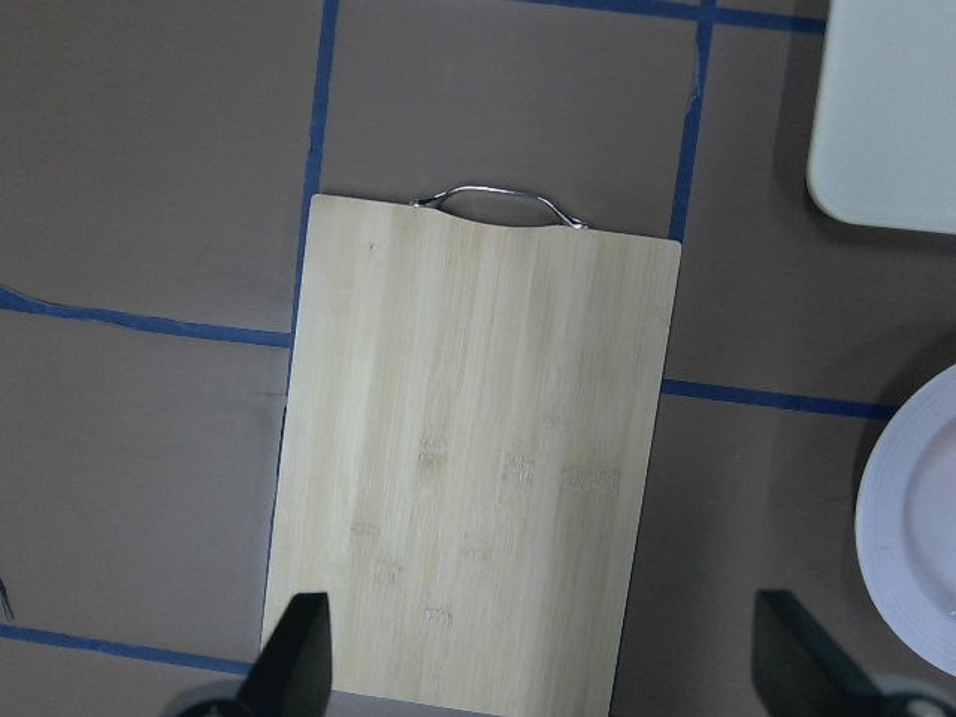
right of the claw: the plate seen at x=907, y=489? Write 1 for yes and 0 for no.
1
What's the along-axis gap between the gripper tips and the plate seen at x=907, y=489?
about 26.9 cm
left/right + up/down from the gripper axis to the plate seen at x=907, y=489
right by 25.5 cm and down by 5.2 cm
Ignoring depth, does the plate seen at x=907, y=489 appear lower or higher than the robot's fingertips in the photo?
higher
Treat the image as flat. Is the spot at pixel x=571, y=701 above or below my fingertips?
below
